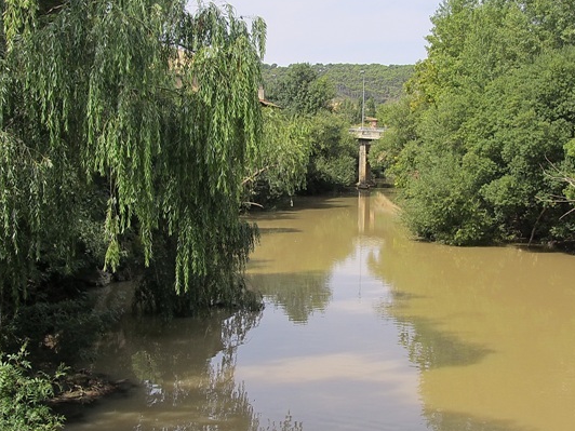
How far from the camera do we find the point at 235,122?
31.9ft

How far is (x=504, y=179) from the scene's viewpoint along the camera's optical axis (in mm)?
25638

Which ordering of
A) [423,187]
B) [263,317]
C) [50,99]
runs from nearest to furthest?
[50,99], [263,317], [423,187]

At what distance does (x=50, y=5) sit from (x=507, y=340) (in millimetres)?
11151

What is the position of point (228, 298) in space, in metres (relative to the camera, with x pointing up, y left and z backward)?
(-1.93, 1.36, -16.62)

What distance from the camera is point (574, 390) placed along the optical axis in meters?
12.1

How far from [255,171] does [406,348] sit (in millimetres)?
13514

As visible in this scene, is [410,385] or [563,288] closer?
[410,385]

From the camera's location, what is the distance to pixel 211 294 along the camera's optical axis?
16.0 metres

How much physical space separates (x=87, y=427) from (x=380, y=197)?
145 feet

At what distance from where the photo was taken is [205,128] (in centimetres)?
960

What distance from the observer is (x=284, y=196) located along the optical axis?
45777 millimetres

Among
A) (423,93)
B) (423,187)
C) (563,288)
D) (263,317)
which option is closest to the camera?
(263,317)

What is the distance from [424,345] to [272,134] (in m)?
14.9

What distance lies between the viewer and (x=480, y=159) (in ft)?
88.1

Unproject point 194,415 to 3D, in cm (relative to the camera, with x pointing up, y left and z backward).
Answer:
(-312, 145, -1122)

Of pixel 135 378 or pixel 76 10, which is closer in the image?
pixel 76 10

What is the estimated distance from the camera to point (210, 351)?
14.7 metres

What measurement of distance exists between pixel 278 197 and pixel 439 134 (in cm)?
1526

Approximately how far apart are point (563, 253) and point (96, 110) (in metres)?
23.0

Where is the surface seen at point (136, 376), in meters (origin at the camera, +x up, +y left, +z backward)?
(-2.92, 2.72, -13.06)

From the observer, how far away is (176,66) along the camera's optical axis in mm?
10548

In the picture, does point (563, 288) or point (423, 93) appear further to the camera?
point (423, 93)
